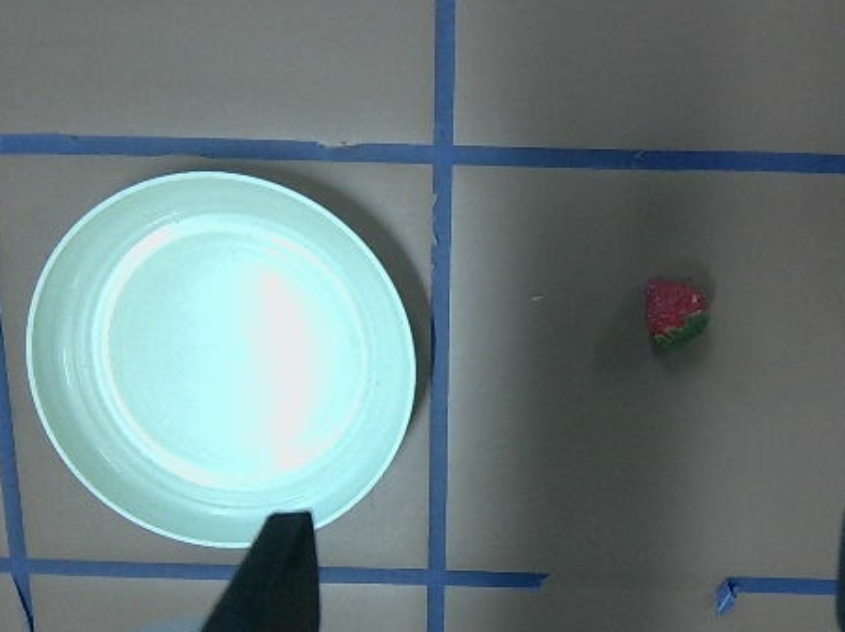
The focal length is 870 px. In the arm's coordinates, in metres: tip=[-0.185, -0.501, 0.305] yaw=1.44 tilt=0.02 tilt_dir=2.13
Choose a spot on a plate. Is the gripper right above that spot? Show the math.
Plate: at (222, 355)
Where the gripper would land: (539, 287)
Offset right in the image ≈ -0.168 m
Offset up in the image ≈ -0.033 m
Image right, in the arm's axes = (cos(yaw), sin(yaw)) = (cos(1.44), sin(1.44)) = (0.130, 0.991)
Image up, in the arm's axes = (-sin(yaw), cos(yaw)) = (-0.991, 0.130)
Move = offset right × image right + offset up × image up = -0.168 × (0.130, 0.991) + (-0.033) × (-0.991, 0.130) = (0.011, -0.171) m
Goal = tip + move = (-0.185, -0.501) + (0.011, -0.171) = (-0.174, -0.672) m
Length of the move = √(0.011² + (-0.171)²) = 0.171 m
Lined up (within 0.02 m)? 0.171 ≥ 0.02, so no
